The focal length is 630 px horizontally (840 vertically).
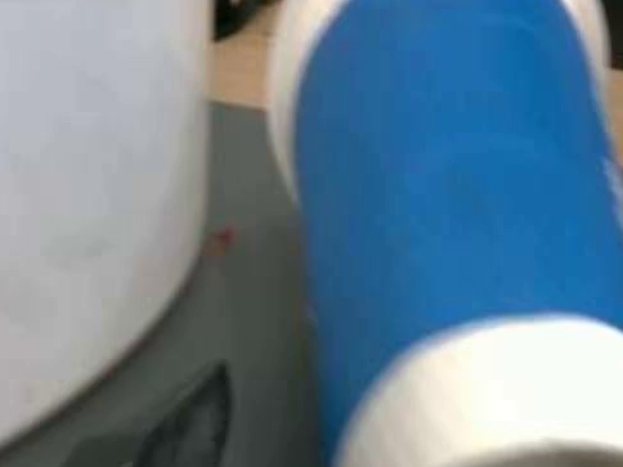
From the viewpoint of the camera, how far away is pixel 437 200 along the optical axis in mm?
111

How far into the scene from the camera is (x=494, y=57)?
130 mm

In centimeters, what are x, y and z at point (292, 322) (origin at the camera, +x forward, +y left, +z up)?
(20.3, 0.5, -2.2)

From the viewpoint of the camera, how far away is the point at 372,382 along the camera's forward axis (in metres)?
0.101

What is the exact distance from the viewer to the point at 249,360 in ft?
0.625

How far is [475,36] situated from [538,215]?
40mm

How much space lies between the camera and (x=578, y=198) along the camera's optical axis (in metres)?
0.111

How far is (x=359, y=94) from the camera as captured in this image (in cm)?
13.7

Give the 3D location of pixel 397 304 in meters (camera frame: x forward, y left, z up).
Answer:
(0.105, -0.015, -0.009)

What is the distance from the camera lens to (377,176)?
12.3cm

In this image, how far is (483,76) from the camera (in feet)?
0.415

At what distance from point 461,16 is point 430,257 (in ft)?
0.170

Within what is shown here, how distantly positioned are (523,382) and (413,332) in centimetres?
1.9

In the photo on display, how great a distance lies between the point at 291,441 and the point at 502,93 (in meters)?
0.087

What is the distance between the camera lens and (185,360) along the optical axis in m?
0.193

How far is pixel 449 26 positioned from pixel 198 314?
11.2 centimetres

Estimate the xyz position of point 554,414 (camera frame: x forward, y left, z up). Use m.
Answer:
(0.084, -0.035, -0.019)
